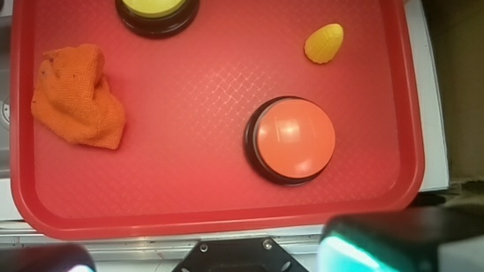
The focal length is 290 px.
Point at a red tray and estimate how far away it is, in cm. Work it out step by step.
Position in the image: (208, 206)
Opposite edges: (11, 96), (413, 73)
Span in pixels = sqrt((413 - 11)^2 + (96 - 73)^2) = 403 px
Physical span ≈ 42.0 cm
Distance = focal length * physical span / span in pixels = 290 * 42.0 / 403 = 30.2 cm
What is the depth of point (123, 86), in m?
0.303
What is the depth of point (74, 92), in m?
0.275
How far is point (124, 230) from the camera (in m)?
0.282
